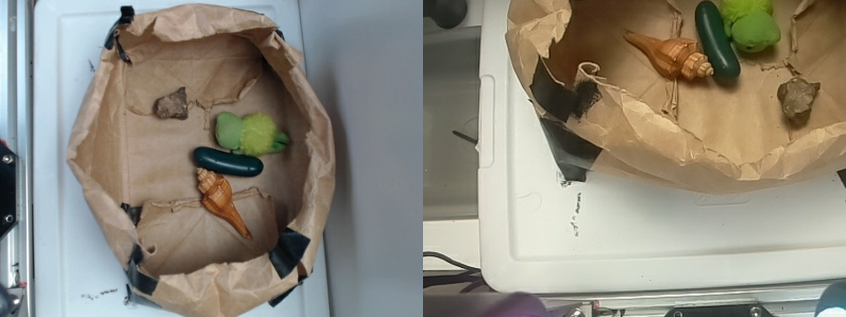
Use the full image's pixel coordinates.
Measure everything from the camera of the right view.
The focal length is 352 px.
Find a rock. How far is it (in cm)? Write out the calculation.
Pixel: (800, 98)
Edge pixels: (786, 119), (802, 78)
Size in pixels = √((802 - 786)² + (119 - 78)²) = 44 px
True size ≈ 3.4 cm
Depth = focal length · true size / size in pixels = 352 · 3.4 / 44 = 27.2 cm
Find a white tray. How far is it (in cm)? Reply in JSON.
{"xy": [719, 239], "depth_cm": 28.5}
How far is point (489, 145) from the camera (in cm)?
29.8
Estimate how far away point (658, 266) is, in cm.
28.5
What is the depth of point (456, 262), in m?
0.30
